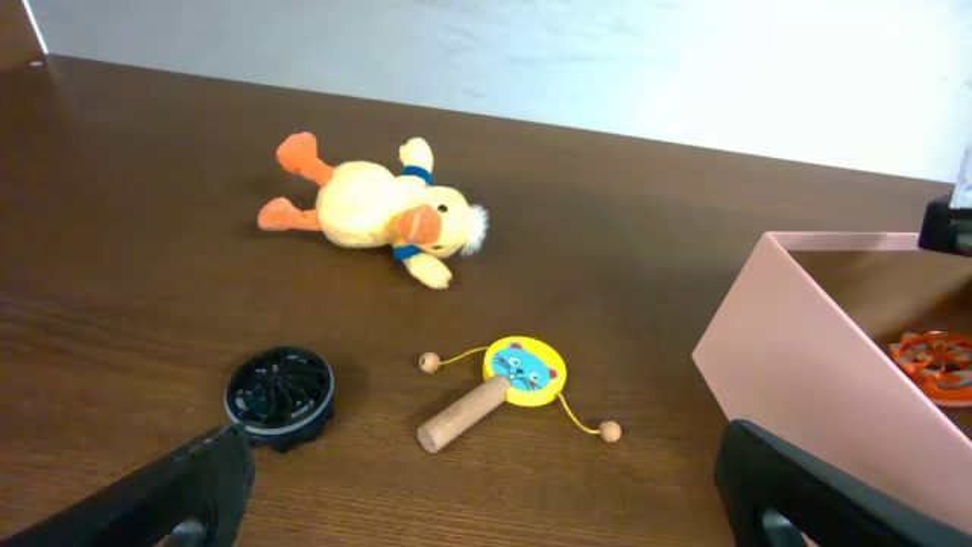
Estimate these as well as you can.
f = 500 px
> How far must I translate sideways so my jaws align with the orange spoked wheel?
0.298 m to the right.
> I need to center on the duck. Shift left or right?
Left.
> Moving forward 0.4 m along where it's aimed, does the hand stay short of the duck? Yes or no?
No.
